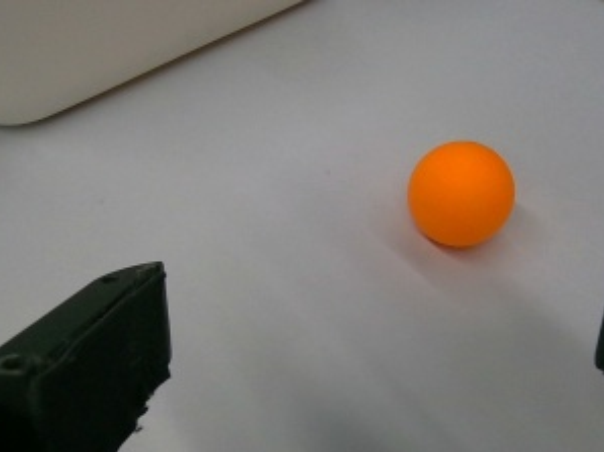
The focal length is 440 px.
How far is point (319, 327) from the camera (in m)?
0.161
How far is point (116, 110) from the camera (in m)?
0.242
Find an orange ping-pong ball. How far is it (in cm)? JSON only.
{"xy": [463, 181], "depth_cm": 15.7}
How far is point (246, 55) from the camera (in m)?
0.269
